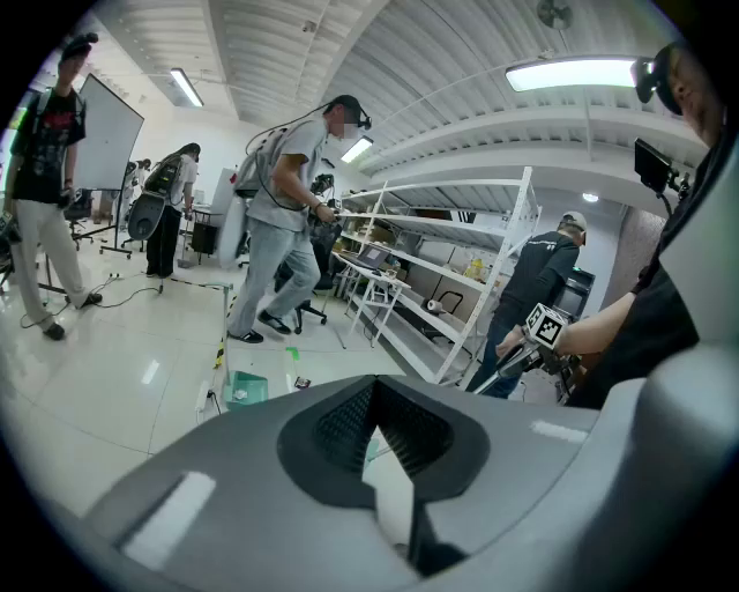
Question: Checking: how far is the surface at (215, 322) from the surface at (449, 253)?
Answer: Approximately 368 centimetres

Question: Looking at this photo, what's the depth of the surface at (441, 339)?
Answer: Approximately 273 centimetres

Question: Give me the range from the camera to the surface at (493, 178).
Answer: Approximately 183 centimetres

Question: How far off is the surface at (348, 261) from whoever took this picture?
Answer: Approximately 165 centimetres

